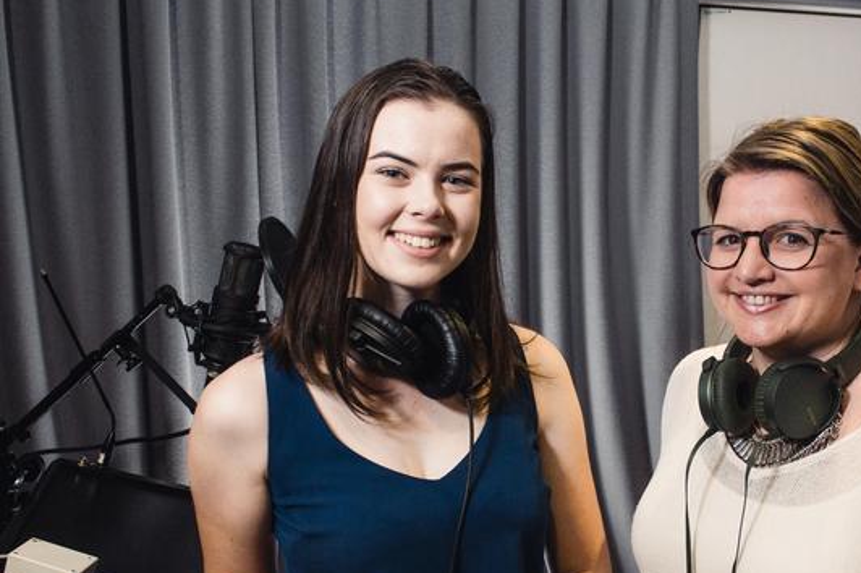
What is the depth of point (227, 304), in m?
1.621
